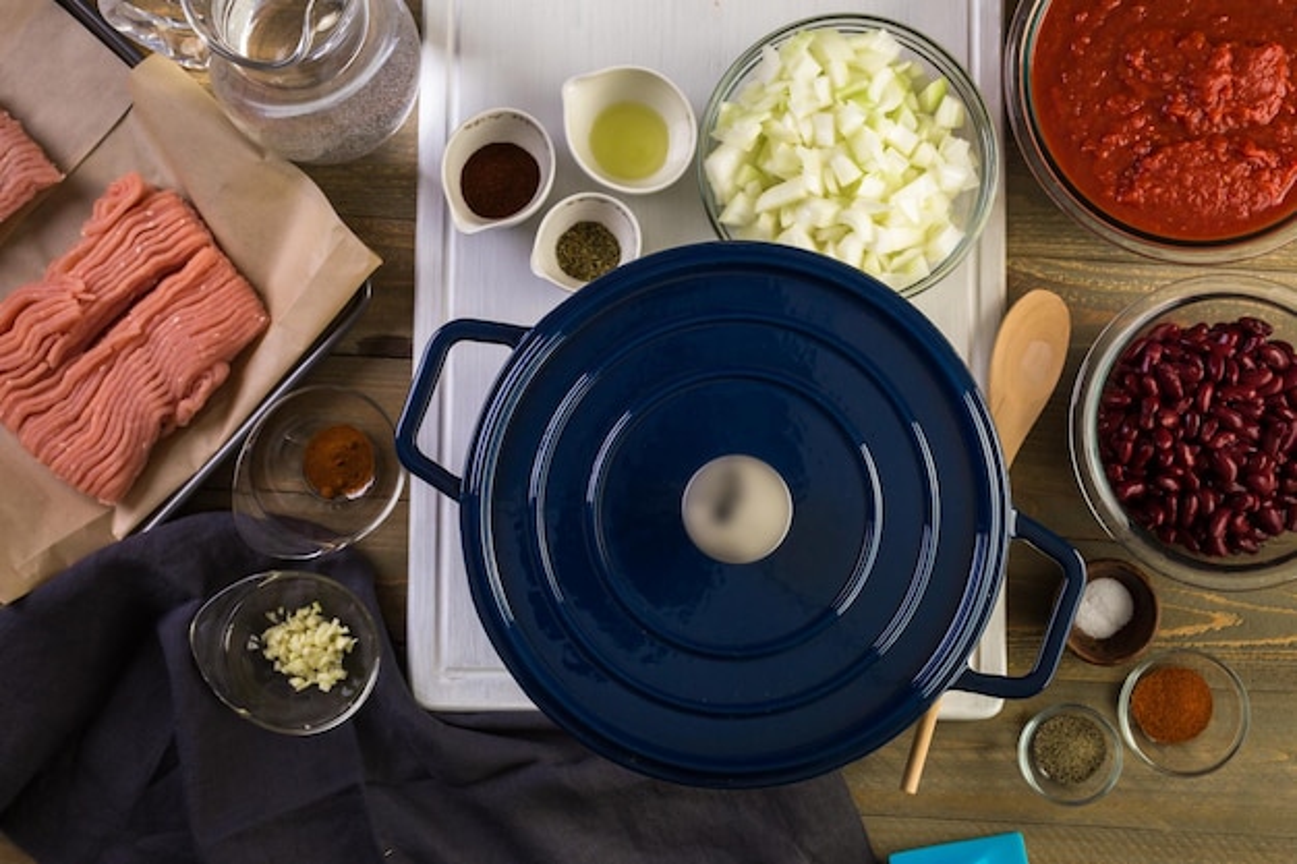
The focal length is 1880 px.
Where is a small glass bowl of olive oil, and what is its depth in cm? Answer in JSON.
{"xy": [628, 127], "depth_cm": 112.1}
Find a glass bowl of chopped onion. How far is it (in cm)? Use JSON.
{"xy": [852, 150], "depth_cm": 106.5}
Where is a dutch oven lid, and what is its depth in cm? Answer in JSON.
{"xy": [734, 516], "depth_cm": 90.7}
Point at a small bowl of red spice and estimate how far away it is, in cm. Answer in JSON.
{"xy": [315, 473], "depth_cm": 113.3}
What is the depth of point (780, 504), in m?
0.912
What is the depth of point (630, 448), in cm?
93.9
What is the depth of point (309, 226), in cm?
110.4
